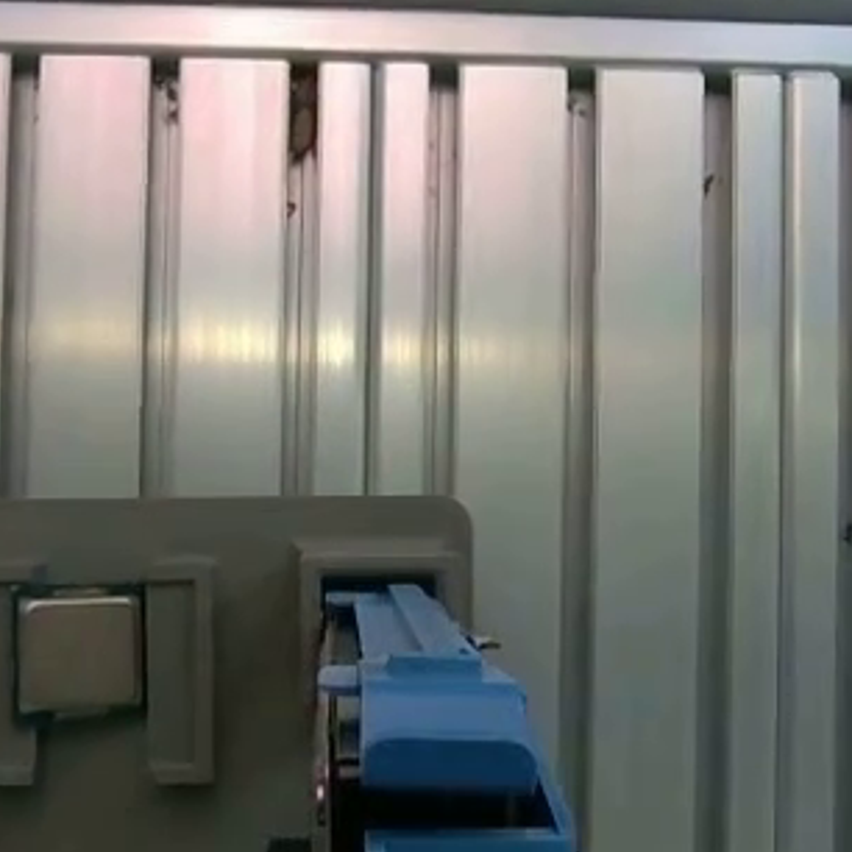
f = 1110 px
[INFO] distance camera to the processor chip (centimetres): 29.4
[INFO] true width of the processor chip (centimetres): 3.3
